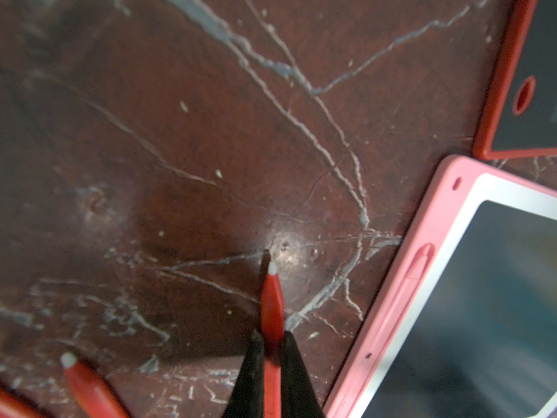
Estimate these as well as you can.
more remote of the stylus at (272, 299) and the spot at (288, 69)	the stylus at (272, 299)
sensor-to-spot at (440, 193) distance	87 millimetres
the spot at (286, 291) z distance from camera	89 millimetres
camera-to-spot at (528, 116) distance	87 millimetres
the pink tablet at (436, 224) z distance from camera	93 millimetres
